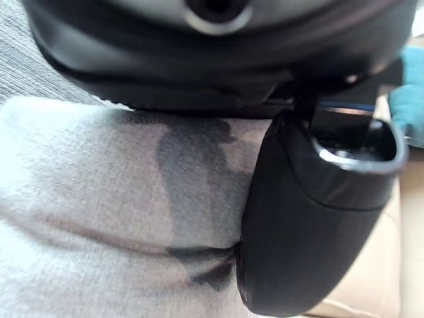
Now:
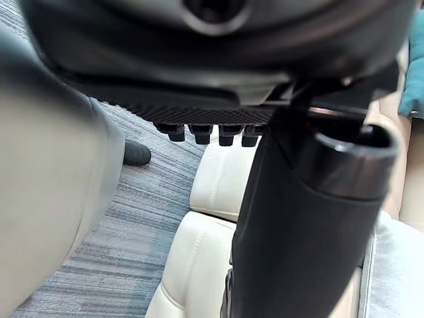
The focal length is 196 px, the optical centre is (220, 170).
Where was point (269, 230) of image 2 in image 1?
on the gripper
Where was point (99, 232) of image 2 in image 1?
out of view
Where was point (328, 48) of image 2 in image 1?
on the gripper
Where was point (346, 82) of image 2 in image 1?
on the gripper
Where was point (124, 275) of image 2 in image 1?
out of view
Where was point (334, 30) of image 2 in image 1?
on the gripper
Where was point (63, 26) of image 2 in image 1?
on the gripper
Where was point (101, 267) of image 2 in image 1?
out of view
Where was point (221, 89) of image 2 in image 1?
on the gripper
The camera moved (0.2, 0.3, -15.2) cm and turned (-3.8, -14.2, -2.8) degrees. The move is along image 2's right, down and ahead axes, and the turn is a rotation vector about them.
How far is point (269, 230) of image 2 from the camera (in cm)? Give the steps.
In image 1: it moves with the camera, so can't triangulate
Depth by eye ≈ 5.8 cm
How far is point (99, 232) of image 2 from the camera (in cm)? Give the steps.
In image 1: out of view, so can't triangulate
Depth by eye ≈ 51.7 cm
